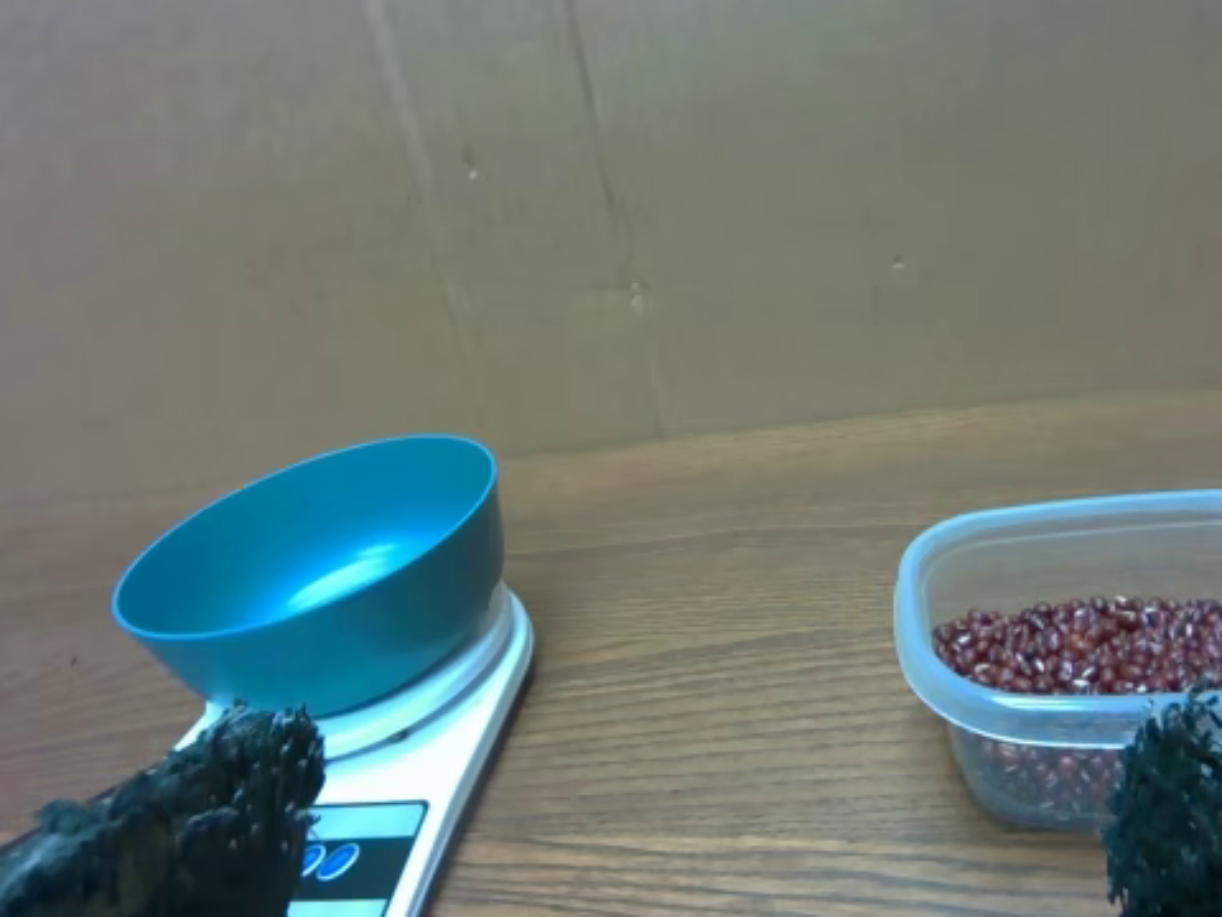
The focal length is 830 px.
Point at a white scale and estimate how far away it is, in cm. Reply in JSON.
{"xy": [408, 742], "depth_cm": 34.8}
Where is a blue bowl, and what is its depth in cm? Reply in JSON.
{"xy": [238, 584], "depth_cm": 41.3}
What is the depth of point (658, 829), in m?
0.315
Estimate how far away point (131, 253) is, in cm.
65.5
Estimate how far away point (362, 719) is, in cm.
34.3
